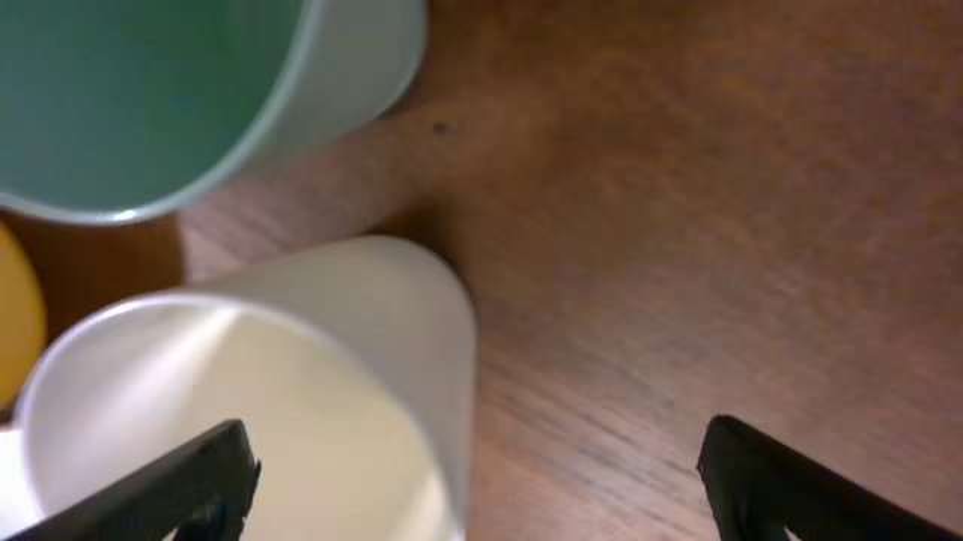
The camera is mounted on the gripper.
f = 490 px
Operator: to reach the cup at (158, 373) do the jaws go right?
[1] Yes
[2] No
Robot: 2
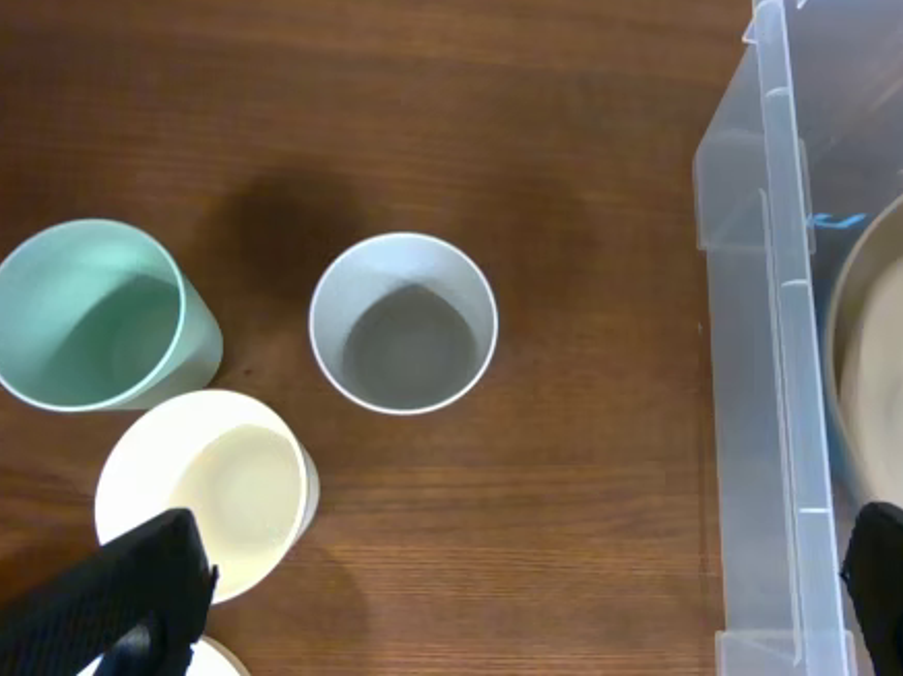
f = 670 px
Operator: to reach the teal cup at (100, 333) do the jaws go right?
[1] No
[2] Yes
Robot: 1
